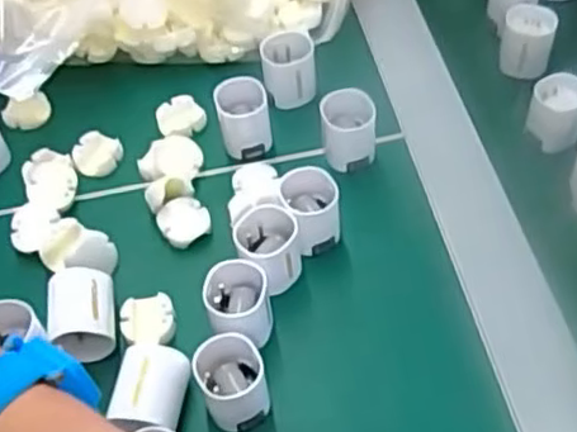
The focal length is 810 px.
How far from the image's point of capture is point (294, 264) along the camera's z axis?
0.403 m

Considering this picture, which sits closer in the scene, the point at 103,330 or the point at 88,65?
the point at 103,330

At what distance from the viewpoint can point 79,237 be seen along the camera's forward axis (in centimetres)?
41.0

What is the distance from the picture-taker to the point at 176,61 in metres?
0.502

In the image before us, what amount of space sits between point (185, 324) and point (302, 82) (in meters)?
0.160

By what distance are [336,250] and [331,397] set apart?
8.1 cm

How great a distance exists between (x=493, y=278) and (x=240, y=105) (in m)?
0.167

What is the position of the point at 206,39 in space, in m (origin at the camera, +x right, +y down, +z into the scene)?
(-0.050, -0.108, 0.494)

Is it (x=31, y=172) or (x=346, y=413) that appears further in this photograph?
(x=31, y=172)

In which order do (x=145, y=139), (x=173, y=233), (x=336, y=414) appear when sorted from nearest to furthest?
(x=336, y=414), (x=173, y=233), (x=145, y=139)

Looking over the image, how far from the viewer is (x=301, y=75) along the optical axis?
461 mm

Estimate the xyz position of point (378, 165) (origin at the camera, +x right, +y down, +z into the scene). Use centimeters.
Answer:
(5.1, -2.9, 45.7)

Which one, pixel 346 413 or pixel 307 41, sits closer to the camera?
pixel 346 413

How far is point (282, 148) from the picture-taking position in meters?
0.464

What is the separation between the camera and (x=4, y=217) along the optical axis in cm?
44.7

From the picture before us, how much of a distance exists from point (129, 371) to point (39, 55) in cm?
18.0

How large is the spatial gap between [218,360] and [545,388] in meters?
0.176

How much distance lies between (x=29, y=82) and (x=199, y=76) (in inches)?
4.26

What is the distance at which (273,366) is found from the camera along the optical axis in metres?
0.381

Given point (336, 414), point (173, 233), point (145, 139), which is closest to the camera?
point (336, 414)

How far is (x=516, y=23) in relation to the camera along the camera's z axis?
49.1 centimetres

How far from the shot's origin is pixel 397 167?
1.503 feet

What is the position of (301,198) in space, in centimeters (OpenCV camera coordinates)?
(0.7, -0.9, 41.8)
